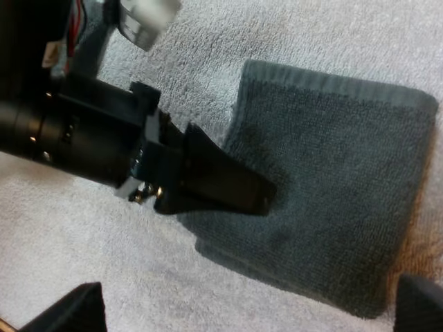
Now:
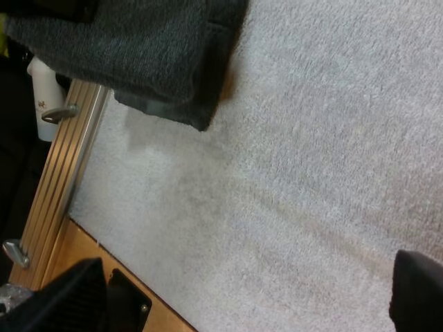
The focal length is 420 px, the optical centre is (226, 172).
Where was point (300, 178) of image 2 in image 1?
hidden
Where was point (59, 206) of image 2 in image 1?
out of view
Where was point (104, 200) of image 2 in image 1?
out of view
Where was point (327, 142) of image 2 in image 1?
hidden
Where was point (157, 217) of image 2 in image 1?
[27, 253]
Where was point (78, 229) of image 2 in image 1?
out of view
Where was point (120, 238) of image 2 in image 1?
out of view
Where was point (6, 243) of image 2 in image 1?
out of view
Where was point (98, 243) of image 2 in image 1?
out of view
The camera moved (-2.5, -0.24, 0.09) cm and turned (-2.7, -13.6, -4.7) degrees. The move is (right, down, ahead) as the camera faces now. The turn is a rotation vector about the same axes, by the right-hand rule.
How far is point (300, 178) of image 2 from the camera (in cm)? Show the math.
In image 1: hidden, so can't triangulate
Depth by eye ~ 37.5 cm
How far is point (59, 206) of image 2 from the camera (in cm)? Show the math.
In image 1: out of view, so can't triangulate
Depth by eye ~ 67.3 cm
